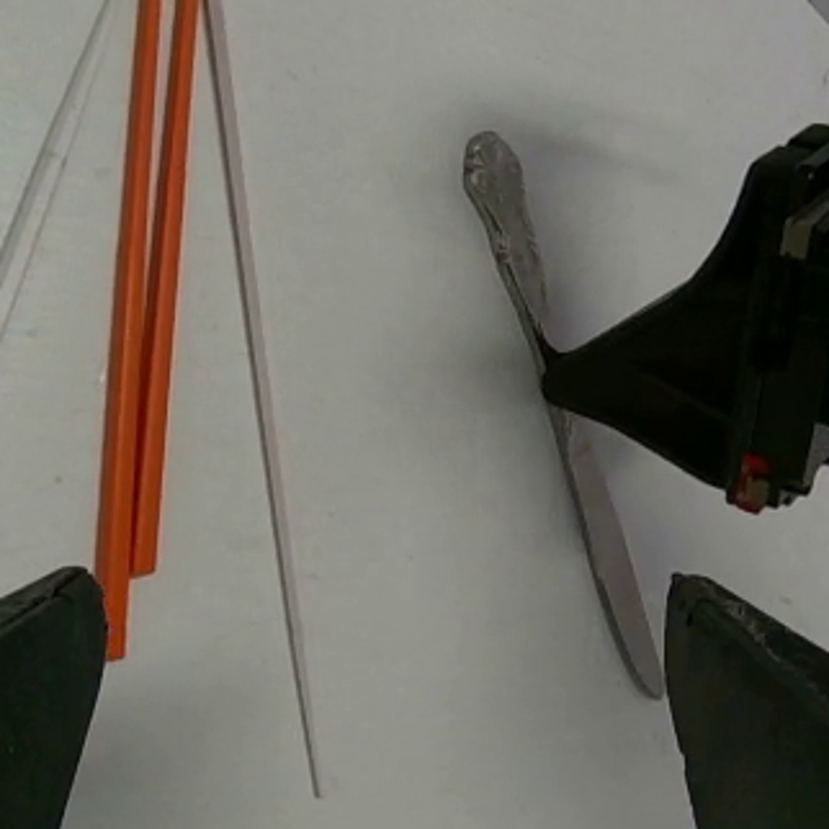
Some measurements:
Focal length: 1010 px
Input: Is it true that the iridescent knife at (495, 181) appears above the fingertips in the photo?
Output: Yes.
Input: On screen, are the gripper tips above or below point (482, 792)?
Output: The gripper tips appear above point (482, 792) in the camera image.
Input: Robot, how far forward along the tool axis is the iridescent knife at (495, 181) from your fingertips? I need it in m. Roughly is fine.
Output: That'd be 0.21 m.
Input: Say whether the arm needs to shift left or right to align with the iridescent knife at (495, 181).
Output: For the iridescent knife at (495, 181), it's right.
